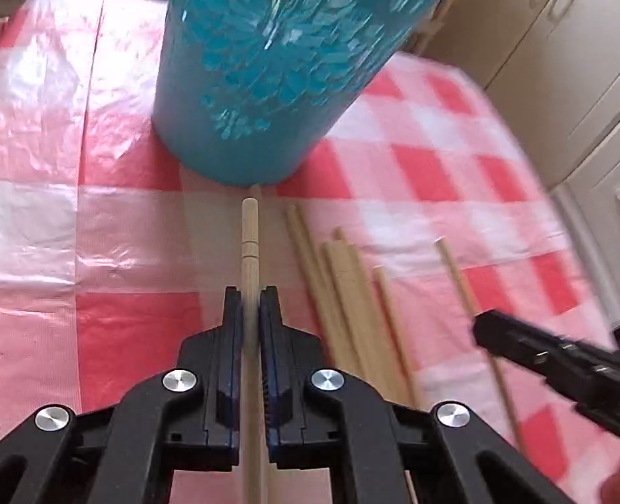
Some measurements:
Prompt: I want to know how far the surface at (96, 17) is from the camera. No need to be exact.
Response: 0.24 m

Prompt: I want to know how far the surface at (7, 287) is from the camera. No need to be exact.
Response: 0.13 m

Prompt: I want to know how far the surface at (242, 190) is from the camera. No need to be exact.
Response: 0.22 m

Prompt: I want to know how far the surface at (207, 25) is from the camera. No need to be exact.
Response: 0.14 m

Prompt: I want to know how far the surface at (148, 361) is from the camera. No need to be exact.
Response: 0.15 m

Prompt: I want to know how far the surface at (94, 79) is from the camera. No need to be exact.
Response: 0.21 m

